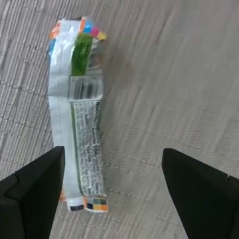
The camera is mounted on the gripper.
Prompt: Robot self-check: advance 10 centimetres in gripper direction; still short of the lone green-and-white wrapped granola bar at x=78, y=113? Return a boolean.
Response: False

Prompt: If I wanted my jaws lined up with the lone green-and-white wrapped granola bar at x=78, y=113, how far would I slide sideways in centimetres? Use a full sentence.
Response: Compared with the fingertips, the lone green-and-white wrapped granola bar at x=78, y=113 sits off to the side by 2.5 centimetres to the left.

